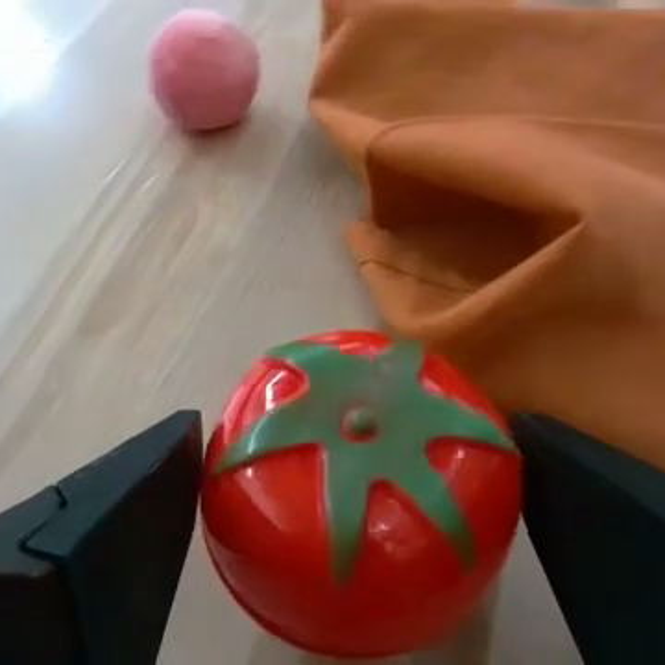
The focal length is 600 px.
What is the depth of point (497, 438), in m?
0.09
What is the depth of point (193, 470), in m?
0.10
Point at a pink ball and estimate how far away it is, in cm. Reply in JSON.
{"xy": [205, 61], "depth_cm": 16.9}
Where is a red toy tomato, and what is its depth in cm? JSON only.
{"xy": [361, 462], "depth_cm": 8.7}
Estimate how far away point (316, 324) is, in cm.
15.4
